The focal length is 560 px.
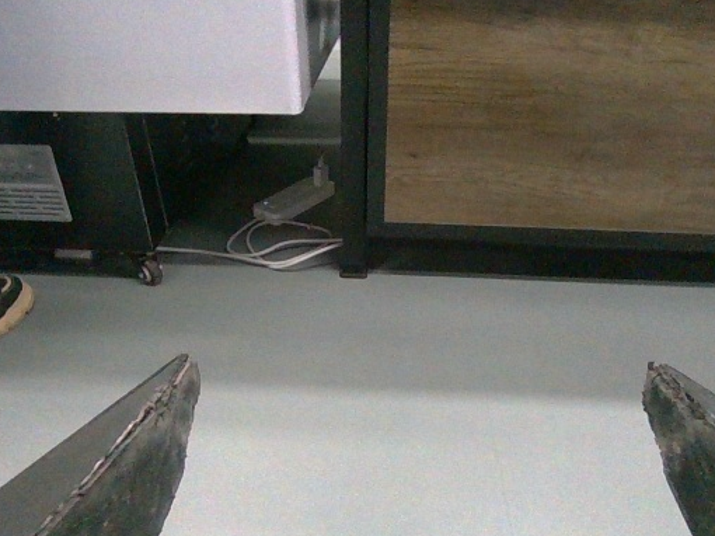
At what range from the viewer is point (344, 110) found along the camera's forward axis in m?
0.89

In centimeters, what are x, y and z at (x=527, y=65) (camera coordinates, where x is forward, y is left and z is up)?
(83.0, -25.7, 30.5)

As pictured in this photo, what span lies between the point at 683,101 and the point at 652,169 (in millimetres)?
112

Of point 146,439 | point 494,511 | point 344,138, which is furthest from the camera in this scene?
point 344,138

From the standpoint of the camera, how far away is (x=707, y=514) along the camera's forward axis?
83mm

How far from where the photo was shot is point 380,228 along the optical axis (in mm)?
1003

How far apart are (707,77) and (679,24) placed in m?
0.10

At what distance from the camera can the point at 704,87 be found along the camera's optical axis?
2.696ft

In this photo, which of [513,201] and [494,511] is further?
[513,201]

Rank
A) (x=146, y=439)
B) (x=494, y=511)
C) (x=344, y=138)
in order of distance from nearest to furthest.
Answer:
(x=146, y=439)
(x=494, y=511)
(x=344, y=138)

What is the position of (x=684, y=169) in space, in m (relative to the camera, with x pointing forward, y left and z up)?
(0.890, -0.533, 0.161)

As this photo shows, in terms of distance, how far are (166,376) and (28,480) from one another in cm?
2.5

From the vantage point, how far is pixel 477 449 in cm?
73.1

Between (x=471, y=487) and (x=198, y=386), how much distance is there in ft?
2.14

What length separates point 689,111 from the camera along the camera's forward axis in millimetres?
842

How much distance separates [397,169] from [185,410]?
2.855ft

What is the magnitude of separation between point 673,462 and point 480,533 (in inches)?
24.17

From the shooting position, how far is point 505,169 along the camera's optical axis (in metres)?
0.92

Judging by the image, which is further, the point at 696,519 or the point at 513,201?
the point at 513,201

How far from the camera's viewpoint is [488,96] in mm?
859

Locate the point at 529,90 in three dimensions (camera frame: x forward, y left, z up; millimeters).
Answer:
(849, -264, 273)

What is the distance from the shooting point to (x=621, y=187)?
3.010 ft
